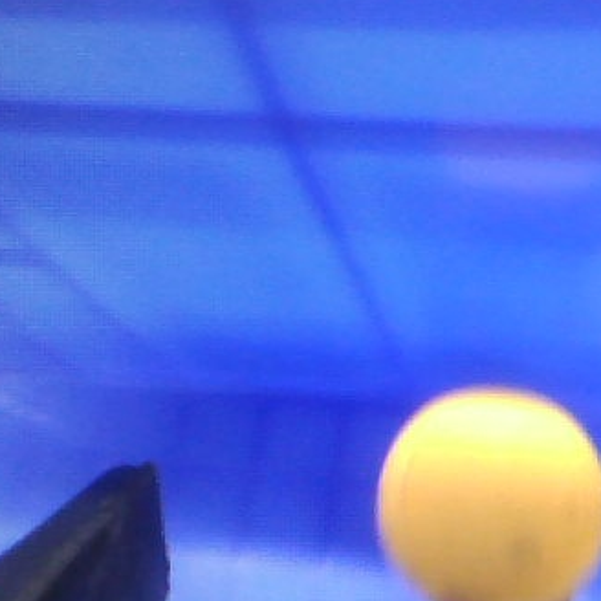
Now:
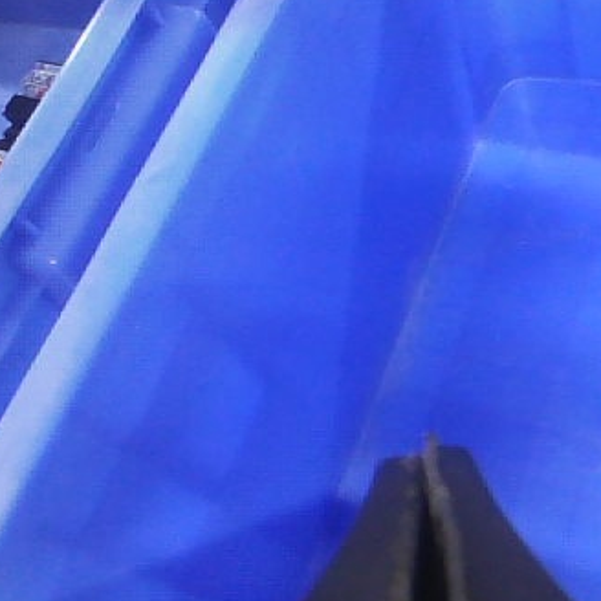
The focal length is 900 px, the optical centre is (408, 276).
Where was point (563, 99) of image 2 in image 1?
[63, 414]
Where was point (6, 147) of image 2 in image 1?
out of view
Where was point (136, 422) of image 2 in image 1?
out of view
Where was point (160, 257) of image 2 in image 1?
out of view
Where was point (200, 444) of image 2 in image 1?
out of view
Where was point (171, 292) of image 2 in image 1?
out of view
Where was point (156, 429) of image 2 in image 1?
out of view
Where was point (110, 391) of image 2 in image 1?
out of view
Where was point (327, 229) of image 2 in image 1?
out of view
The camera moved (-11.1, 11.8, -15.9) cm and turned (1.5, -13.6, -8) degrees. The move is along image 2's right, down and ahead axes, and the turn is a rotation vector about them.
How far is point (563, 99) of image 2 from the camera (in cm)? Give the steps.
In image 1: (63, 414)
Lens distortion: small
With the camera's turn undone = (63, 414) rotated by (-1.5, 13.6, 8) degrees = (274, 397)
Disparity in y = 397 - 99 = 298 px
Pixels from centre = 397 - 276 = 121 px
Depth = (focal length · move down - pixels from centre · move ahead) / disparity = (900 · 11.8 - 121 · (-15.9)) / 298 = (10620 - (-1923.9)) / 298 = 12543.9 / 298 = 42.1 cm
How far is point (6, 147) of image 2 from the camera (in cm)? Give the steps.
In image 1: out of view, so can't triangulate
Depth by eye ≈ 47.6 cm
